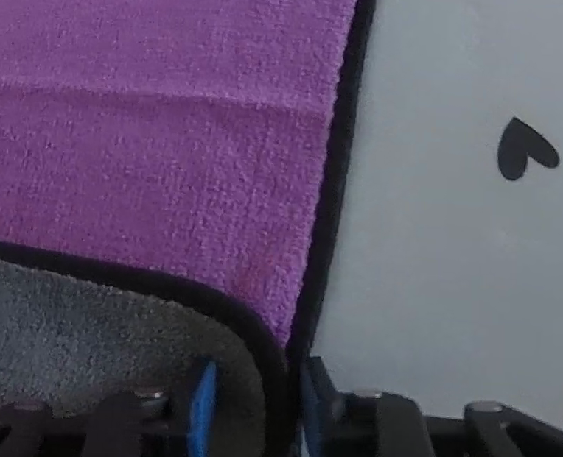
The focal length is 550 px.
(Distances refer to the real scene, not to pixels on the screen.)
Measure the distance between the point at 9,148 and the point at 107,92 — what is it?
0.046 metres

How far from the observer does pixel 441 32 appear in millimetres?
200

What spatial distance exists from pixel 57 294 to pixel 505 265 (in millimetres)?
151

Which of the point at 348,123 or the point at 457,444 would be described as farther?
the point at 348,123

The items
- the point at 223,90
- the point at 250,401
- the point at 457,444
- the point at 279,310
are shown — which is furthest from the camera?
the point at 223,90

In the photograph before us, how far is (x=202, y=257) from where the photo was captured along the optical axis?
179 mm

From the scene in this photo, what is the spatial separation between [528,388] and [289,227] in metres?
0.096

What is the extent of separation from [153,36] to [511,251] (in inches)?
6.19

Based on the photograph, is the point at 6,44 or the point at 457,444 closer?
the point at 457,444

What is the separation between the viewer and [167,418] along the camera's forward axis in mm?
91

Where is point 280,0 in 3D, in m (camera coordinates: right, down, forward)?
(0.000, -0.091, 0.206)

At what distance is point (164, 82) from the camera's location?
0.654ft

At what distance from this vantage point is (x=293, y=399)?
14.7 centimetres

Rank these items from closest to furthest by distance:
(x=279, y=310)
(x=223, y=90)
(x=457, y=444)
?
(x=457, y=444) → (x=279, y=310) → (x=223, y=90)

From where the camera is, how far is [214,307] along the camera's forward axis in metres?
0.166

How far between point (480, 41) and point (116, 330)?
17.2cm

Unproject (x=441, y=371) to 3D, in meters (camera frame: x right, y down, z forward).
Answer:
(0.051, 0.045, 0.166)

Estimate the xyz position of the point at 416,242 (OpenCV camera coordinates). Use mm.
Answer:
(45, 5, 179)

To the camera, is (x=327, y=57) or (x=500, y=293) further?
(x=327, y=57)

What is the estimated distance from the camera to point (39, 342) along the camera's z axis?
0.166 meters

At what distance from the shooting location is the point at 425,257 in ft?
0.581

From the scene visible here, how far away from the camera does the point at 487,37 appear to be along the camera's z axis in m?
0.198

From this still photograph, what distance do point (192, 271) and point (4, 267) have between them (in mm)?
70
